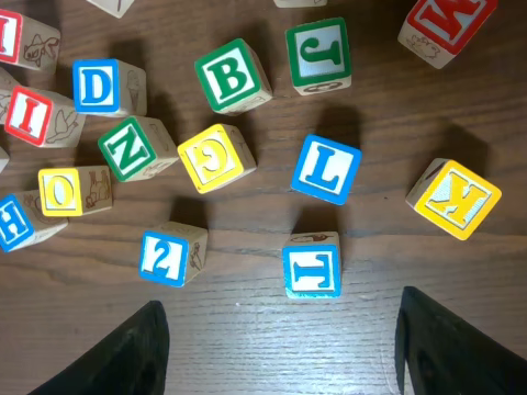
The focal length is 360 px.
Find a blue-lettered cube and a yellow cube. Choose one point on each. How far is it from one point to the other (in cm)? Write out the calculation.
Blue-lettered cube: pixel (328, 159), depth ≈ 18.3 cm
Yellow cube: pixel (214, 153), depth ≈ 19.5 cm
Difference in the image plane ≈ 6.1 cm
Depth difference = 19.5 - 18.3 = 1.2 cm
Straight-line distance = √(difference in the image plane² + depth difference²) = √(6.1² + 1.2²) = 6.2 cm
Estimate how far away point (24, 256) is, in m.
0.267
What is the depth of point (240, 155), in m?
0.198
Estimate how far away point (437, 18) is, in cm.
16.5
